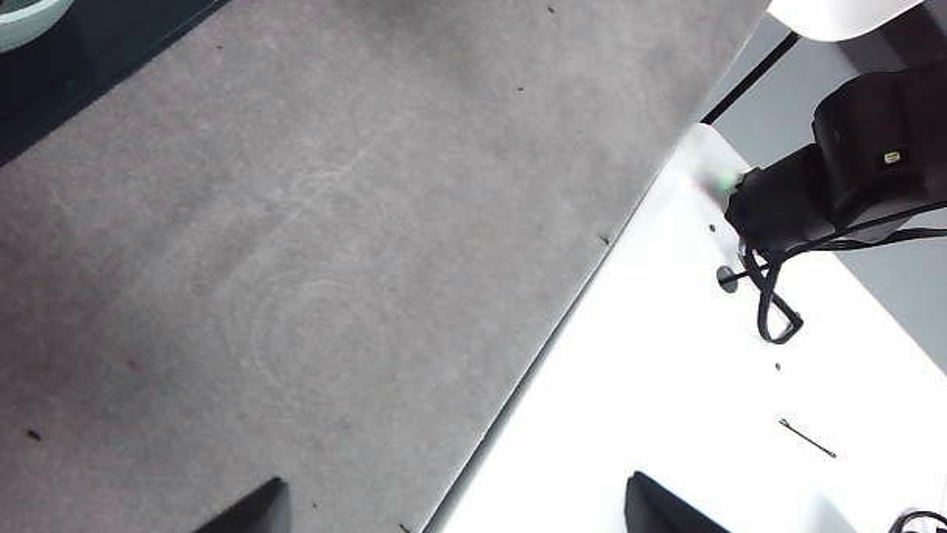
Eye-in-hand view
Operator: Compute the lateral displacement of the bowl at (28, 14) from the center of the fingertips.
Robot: 15.8 cm to the left
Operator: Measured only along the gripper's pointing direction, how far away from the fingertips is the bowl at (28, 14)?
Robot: 17.6 cm
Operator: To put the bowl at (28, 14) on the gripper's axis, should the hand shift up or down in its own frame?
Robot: up
